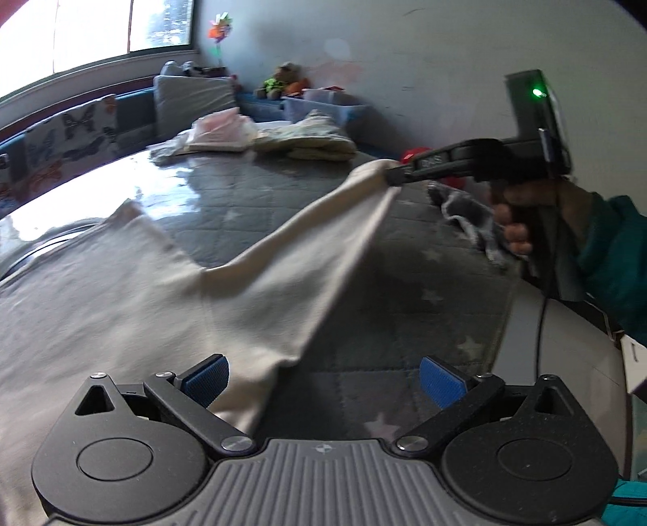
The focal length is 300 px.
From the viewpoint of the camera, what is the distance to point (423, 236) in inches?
13.68

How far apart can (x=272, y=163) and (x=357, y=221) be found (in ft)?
0.906

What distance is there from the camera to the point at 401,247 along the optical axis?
0.322 meters

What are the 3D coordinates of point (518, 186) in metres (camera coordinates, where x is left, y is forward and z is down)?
(-0.144, 0.183, -0.074)

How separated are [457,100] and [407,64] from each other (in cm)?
32.4

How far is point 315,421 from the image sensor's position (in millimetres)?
171

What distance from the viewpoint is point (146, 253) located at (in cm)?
26.3

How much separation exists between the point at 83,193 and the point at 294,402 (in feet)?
1.576

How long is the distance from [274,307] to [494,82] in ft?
4.723

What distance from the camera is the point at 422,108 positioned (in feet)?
4.167

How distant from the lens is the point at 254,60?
1.700 meters

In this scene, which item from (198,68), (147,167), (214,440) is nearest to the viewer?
(214,440)

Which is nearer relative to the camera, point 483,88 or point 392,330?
point 392,330

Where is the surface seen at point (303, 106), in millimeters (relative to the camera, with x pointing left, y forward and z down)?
(116, 1418, -963)

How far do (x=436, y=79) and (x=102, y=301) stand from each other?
1.556m

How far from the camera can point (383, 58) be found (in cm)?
123.2

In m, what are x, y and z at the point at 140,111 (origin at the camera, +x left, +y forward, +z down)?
(1.141, 1.365, -1.068)

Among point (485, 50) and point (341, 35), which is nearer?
point (485, 50)

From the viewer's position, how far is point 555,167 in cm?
15.4

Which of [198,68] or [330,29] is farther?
[198,68]

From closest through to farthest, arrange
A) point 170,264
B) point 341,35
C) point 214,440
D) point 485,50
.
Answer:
point 214,440 → point 170,264 → point 485,50 → point 341,35

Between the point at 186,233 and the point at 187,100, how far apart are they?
1.768 m

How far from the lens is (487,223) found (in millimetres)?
365
